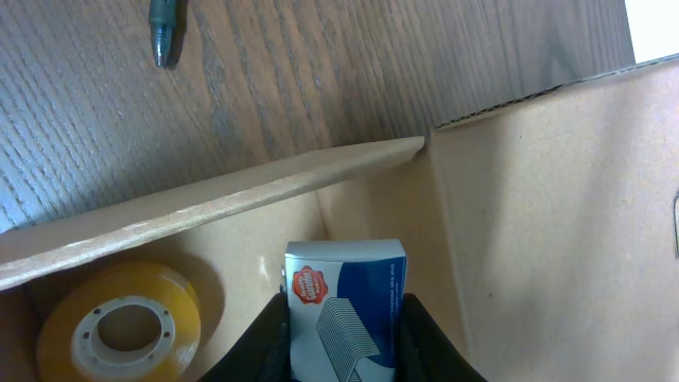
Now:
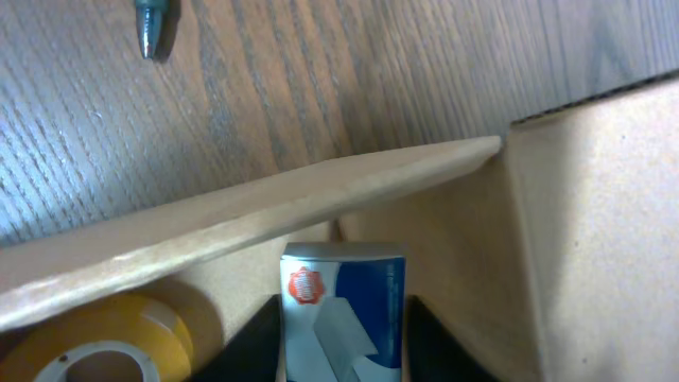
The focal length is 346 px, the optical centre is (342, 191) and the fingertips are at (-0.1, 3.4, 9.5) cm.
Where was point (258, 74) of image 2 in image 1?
[252, 79]
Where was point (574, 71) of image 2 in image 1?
[528, 74]
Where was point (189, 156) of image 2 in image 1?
[194, 148]
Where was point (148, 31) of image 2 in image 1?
[160, 44]
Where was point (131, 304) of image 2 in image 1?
[149, 268]
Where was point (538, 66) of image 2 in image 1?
[496, 70]
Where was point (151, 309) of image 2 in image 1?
[166, 272]
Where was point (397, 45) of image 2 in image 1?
[371, 52]
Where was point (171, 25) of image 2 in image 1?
[179, 38]
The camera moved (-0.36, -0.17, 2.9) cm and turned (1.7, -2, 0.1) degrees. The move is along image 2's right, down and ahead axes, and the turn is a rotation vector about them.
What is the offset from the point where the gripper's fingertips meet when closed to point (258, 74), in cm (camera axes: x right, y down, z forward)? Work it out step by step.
In image 1: (252, 79)
Lens distortion: small
With the camera's turn undone = (252, 79) rotated by (-1.7, 2, -0.1) degrees = (265, 91)
Shift in y = 91 - 74 = 17 px
Pixels from centre = 91 - 191 = -100 px
Depth = (focal length * move down - pixels from centre * move ahead) / shift = (346 * (-0.17) - (-100) * 2.9) / 17 = (-58.82 - (-290)) / 17 = 231.18 / 17 = 13.6 cm
Right of the camera = (x - centre x) * depth / focal length = (258 - 342) * 13.6 / 346 = -3.3 cm
Down from the camera = (y - centre y) * depth / focal length = (74 - 191) * 13.6 / 346 = -4.6 cm
From the fingertips = (right, down, depth) - fingertips = (-3.3, -4.6, 13.6) - (-0.1, 3.4, 9.5) = (-3.2, -8.0, 4.1) cm
Between the fingers? no
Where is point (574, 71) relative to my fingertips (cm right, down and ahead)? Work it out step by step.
In image 1: (528, 74)
Lens distortion: small
With the camera's turn undone = (528, 74) rotated by (-1.7, 2, -0.1) degrees = (542, 83)
Shift in x = 542 - 574 = -32 px
Pixels from centre = 542 - 342 = 200 px
Depth = (focal length * move right - pixels from centre * move ahead) / shift = (346 * (-0.36) - 200 * 2.9) / (-32) = (-124.56 - 580) / (-32) = -704.56 / (-32) = 22.0 cm
Right of the camera: about 15.0 cm
Down from the camera: about -7.7 cm
From the fingertips = (right, down, depth) - fingertips = (15.0, -7.7, 22.0) - (-0.1, 3.4, 9.5) = (15.1, -11.1, 12.5) cm
Between the fingers? no
